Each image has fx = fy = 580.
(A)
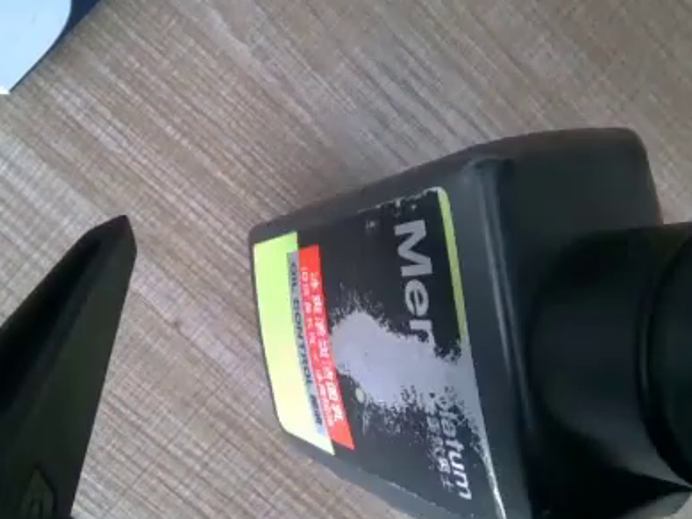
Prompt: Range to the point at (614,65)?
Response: 18.4 cm

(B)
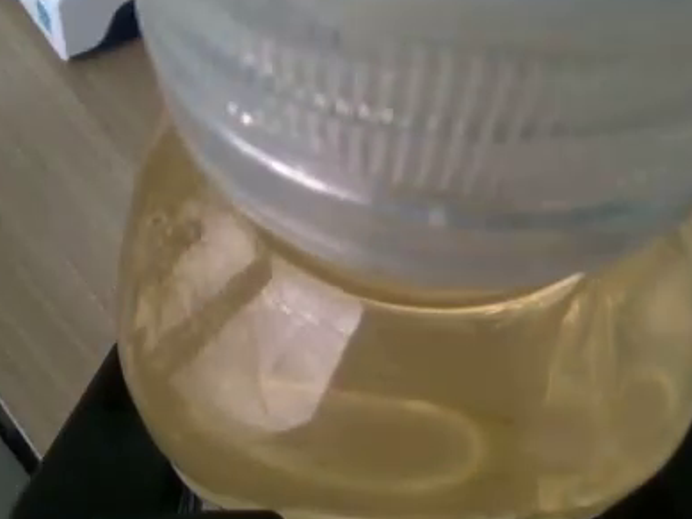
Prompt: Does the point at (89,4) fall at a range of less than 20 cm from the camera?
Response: Nope

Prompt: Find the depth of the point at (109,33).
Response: 38.2 cm

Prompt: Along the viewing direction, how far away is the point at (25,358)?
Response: 29.5 cm

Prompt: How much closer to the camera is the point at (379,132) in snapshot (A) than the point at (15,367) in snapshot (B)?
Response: 11.7 cm

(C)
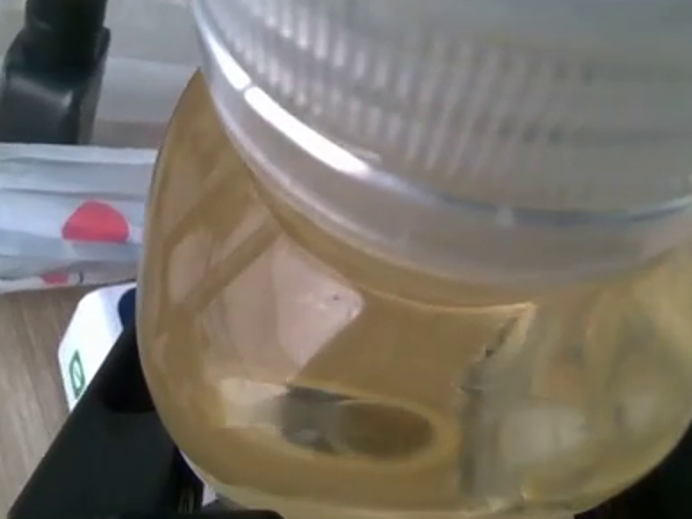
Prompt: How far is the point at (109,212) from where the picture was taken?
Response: 25.1 cm

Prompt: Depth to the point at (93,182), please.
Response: 24.4 cm

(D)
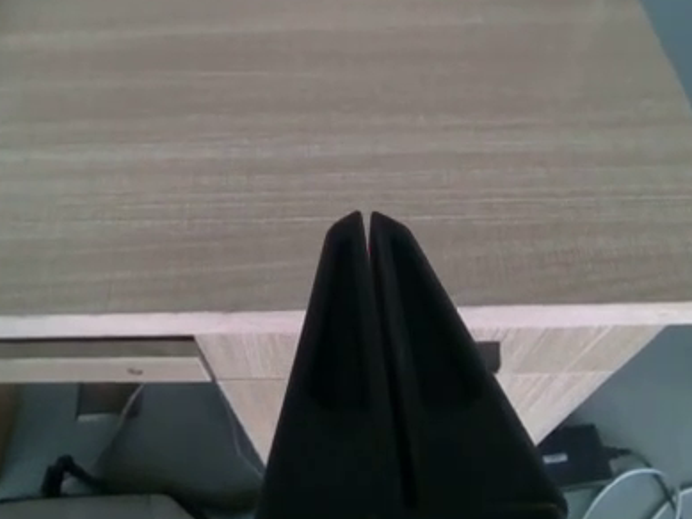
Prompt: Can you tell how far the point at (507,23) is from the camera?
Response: 49.5 cm

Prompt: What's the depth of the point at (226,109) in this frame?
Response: 43.5 cm

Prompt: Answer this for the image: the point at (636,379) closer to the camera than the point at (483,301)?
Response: Nope

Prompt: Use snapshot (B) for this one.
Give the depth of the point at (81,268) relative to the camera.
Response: 32.4 cm

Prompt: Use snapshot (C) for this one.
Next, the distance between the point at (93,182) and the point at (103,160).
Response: 1.0 cm

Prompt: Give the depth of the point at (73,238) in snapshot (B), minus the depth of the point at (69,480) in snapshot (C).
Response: 25.9 cm

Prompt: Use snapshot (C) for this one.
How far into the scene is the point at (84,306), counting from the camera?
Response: 23.7 cm

